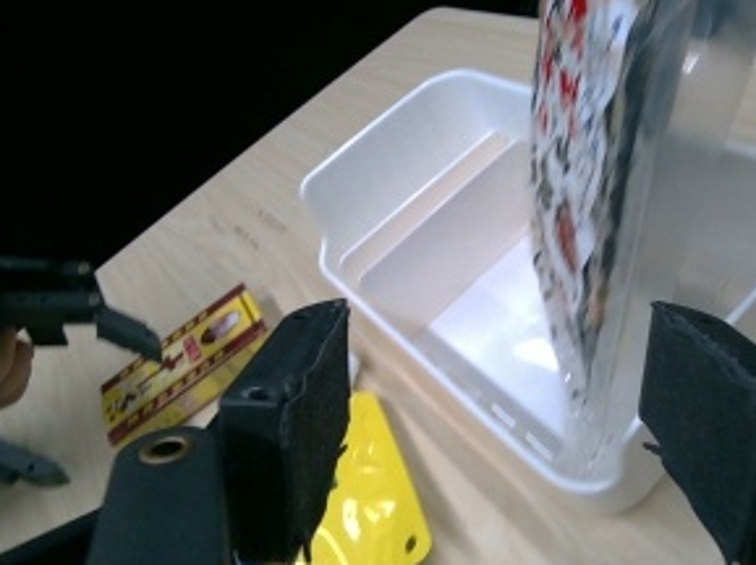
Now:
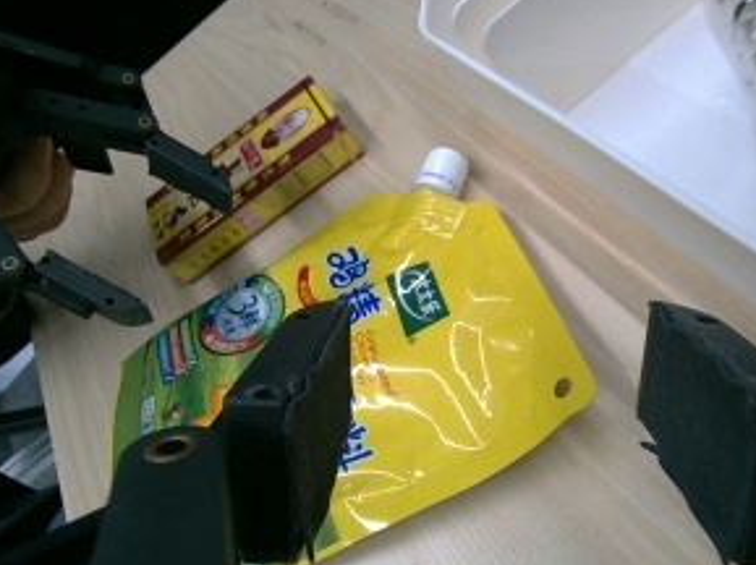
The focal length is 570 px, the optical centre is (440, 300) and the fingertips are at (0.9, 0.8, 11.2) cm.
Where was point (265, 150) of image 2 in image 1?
[204, 345]
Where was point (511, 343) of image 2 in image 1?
[380, 507]
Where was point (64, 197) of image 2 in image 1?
[23, 377]
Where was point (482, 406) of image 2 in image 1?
[359, 559]
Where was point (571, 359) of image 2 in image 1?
[417, 521]
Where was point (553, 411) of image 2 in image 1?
[404, 563]
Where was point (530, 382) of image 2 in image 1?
[391, 539]
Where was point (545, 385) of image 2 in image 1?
[400, 542]
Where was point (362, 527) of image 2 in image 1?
out of view
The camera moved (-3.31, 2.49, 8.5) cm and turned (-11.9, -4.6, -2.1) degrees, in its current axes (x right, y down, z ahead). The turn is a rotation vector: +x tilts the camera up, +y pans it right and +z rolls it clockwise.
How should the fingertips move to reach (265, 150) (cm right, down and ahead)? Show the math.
Match in image 1: (204, 345)
Lens distortion: small
With the camera's turn undone = (204, 345) rotated by (11.9, 4.6, 2.1) degrees = (255, 219)
Disparity in y = 219 − 150 = 69 px
Pixels from centre = 219 − 300 = -81 px
Depth = (focal length × move down − pixels from centre × move ahead) / disparity = (570 × 2.49 − (-81) × 8.5) / 69 = (1419.3 − (-688.5)) / 69 = 2107.8 / 69 = 30.5 cm
Right of the camera = (x − centre x) × depth / focal length = (265 − 440) × 30.5 / 570 = -9.4 cm
Down from the camera = (y − centre y) × depth / focal length = (150 − 300) × 30.5 / 570 = -8.0 cm
Offset = (right, down, depth) − fingertips = (-9.4, -8.0, 30.5) − (0.9, 0.8, 11.2) = (-10.3, -8.8, 19.3) cm
Would closing now pinch that exact spot? no
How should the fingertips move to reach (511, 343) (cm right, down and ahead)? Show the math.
Match in image 1: (380, 507)
Lens distortion: small
With the camera's turn undone = (380, 507) rotated by (11.9, 4.6, 2.1) degrees = (423, 379)
Disparity in x = 423 − 511 = -88 px
Pixels from centre = 423 − 440 = -17 px
Depth = (focal length × move right − pixels from centre × move ahead) / disparity = (570 × (-3.31) − (-17) × 8.5) / (-88) = (-1886.7 − (-144.5)) / (-88) = -1742.2 / (-88) = 19.8 cm
Right of the camera = (x − centre x) × depth / focal length = (511 − 440) × 19.8 / 570 = 2.5 cm
Down from the camera = (y − centre y) × depth / focal length = (343 − 300) × 19.8 / 570 = 1.5 cm
Offset = (right, down, depth) − fingertips = (2.5, 1.5, 19.8) − (0.9, 0.8, 11.2) = (1.6, 0.7, 8.6) cm
Would closing now pinch that exact spot? no
